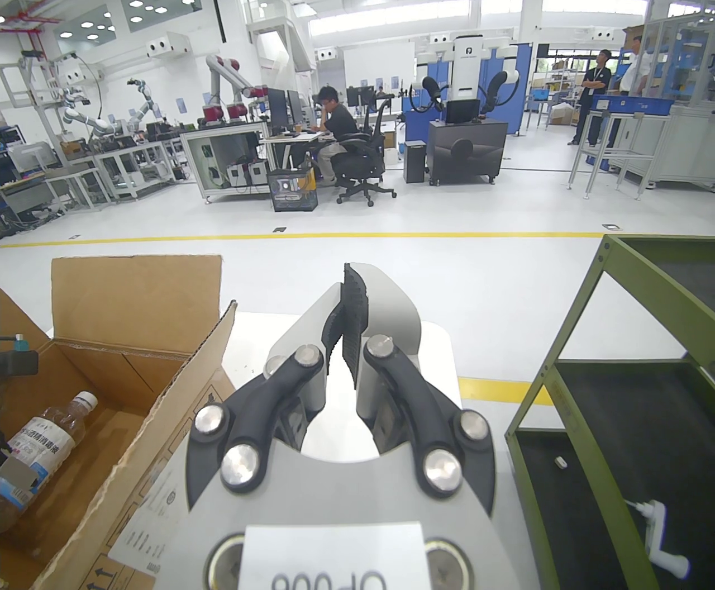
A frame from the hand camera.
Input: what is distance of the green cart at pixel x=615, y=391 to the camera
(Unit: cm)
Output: 54.2
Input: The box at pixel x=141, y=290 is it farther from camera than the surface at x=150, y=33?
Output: No.
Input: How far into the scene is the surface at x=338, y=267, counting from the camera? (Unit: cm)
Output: 191.9
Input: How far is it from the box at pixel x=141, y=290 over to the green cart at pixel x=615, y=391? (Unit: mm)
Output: 911
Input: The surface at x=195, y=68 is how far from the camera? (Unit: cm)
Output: 484.8
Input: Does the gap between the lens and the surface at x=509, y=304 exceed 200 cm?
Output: No.
